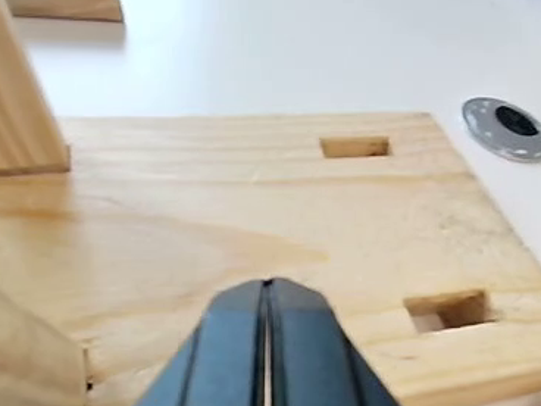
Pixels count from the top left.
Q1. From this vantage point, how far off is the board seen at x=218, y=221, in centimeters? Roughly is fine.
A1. about 16 cm

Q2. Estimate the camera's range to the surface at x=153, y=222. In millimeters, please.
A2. about 153 mm

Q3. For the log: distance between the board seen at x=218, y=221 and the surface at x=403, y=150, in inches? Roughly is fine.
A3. about 4 in

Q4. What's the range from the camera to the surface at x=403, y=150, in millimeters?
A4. about 204 mm

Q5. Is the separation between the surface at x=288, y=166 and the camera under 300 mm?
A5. yes

